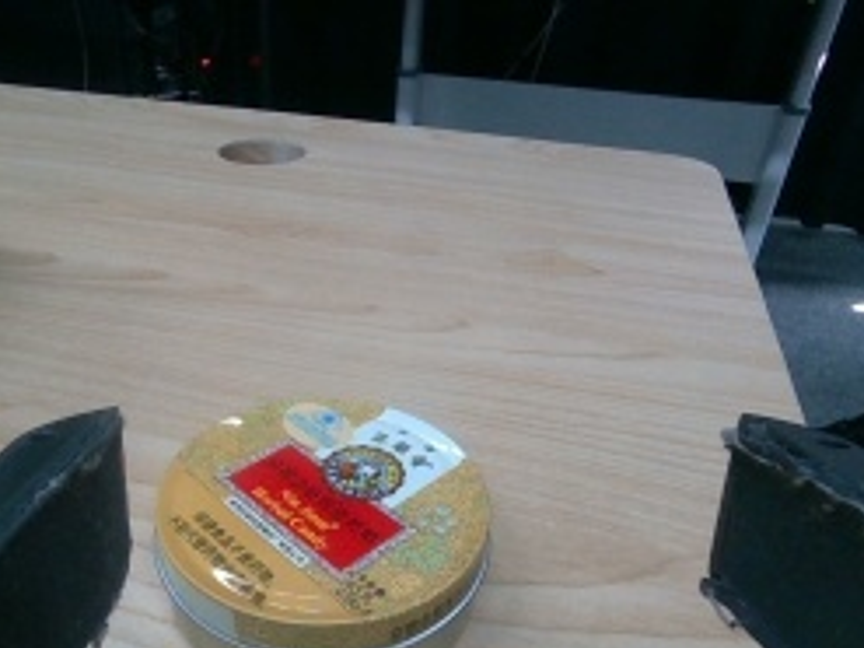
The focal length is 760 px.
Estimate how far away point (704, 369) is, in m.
0.252
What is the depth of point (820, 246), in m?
1.882
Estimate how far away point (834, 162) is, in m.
1.808
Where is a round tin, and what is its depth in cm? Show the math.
Position in the image: (323, 509)
Edge pixels: (155, 549), (487, 549)
Span in the image = 487 − 155 = 332 px
Actual span ≈ 6.5 cm
Distance = focal length × actual span ÷ span in the image = 760 × 6.5 ÷ 332 = 14.9 cm
